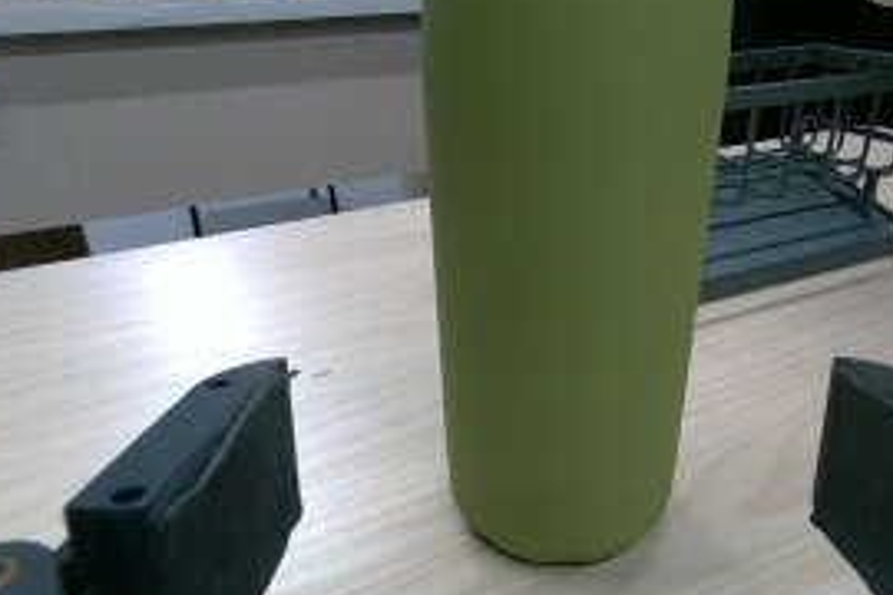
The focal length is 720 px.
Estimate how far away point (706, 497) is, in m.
0.243
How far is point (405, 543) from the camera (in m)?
0.226
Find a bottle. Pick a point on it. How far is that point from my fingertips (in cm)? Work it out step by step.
Where the fingertips would meet: pixel (560, 395), depth ≈ 11.4 cm
Bottle: pixel (570, 249), depth ≈ 16.4 cm
Forward = object depth - fingertip depth = 16.4 - 11.4 = 5.0 cm
Right of the fingertips ≈ 0.7 cm
Down from the fingertips ≈ -3.0 cm
Distance = √(forward² + right² + down²) = √(5.0² + 0.7² + (-3.0)²) = 5.9 cm
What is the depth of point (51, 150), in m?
1.338
